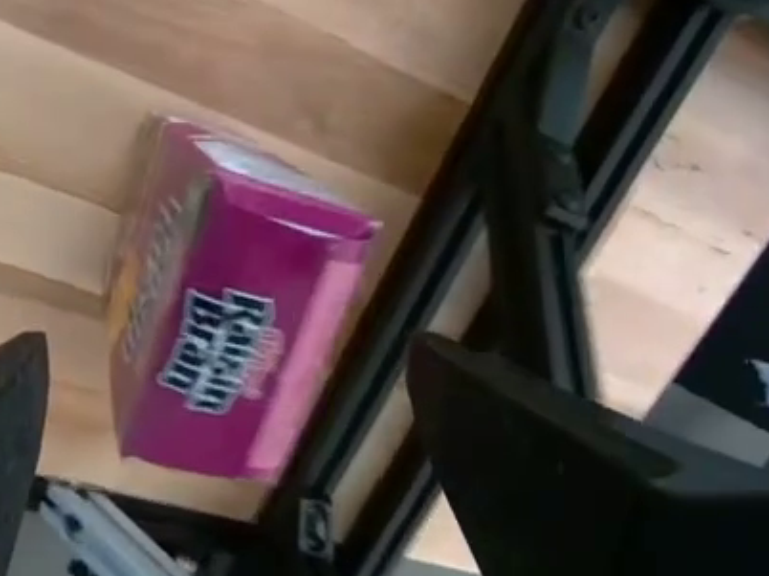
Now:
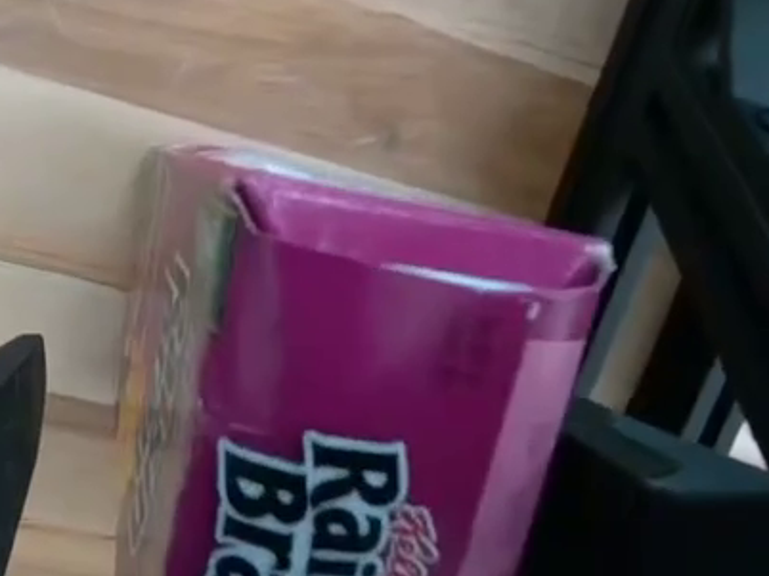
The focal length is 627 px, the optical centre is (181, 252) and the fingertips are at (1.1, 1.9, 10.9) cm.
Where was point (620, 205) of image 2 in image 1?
[468, 193]
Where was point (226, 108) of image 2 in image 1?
[208, 90]
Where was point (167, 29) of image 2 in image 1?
[173, 28]
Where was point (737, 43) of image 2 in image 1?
[548, 93]
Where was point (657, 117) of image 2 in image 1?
[499, 140]
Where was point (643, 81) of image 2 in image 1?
[496, 109]
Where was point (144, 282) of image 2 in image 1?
[139, 210]
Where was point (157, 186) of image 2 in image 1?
[156, 144]
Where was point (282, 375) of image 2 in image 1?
[221, 262]
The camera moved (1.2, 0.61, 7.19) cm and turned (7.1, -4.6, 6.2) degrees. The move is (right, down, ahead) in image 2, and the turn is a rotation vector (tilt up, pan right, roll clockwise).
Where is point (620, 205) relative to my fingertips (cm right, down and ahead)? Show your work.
In image 1: (468, 193)
Lens distortion: small
Corrected for the turn = (468, 193) rotated by (-7.1, 4.6, -6.2) degrees = (525, 236)
Shift in x = 525 - 620 = -95 px
Pixels from centre = 525 - 181 = 344 px
Depth = (focal length × move right - pixels from centre × move ahead) / shift = (627 × 1.2 - 344 × 7.19) / (-95) = (752.4 - 2473.36) / (-95) = -1720.96 / (-95) = 18.1 cm
Right of the camera = (x - centre x) × depth / focal length = (620 - 181) × 18.1 / 627 = 12.7 cm
Down from the camera = (y - centre y) × depth / focal length = (205 - 252) × 18.1 / 627 = -1.4 cm
Offset = (right, down, depth) - fingertips = (12.7, -1.4, 18.1) - (1.1, 1.9, 10.9) = (11.6, -3.3, 7.2) cm
Between the fingers? no
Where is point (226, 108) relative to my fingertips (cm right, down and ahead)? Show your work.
In image 1: (208, 90)
Lens distortion: small
Corrected for the turn = (208, 90) rotated by (-7.1, 4.6, -6.2) degrees = (244, 165)
Shift in y = 165 - 108 = 57 px
Pixels from centre = 165 - 252 = -87 px
Depth = (focal length × move down - pixels from centre × move ahead) / shift = (627 × 0.61 - (-87) × 7.19) / 57 = (382.47 - (-625.53)) / 57 = 1008 / 57 = 17.7 cm
Right of the camera = (x - centre x) × depth / focal length = (226 - 181) × 17.7 / 627 = 1.3 cm
Down from the camera = (y - centre y) × depth / focal length = (108 - 252) × 17.7 / 627 = -4.1 cm
Offset = (right, down, depth) - fingertips = (1.3, -4.1, 17.7) - (1.1, 1.9, 10.9) = (0.2, -6.0, 6.8) cm
Between the fingers? no
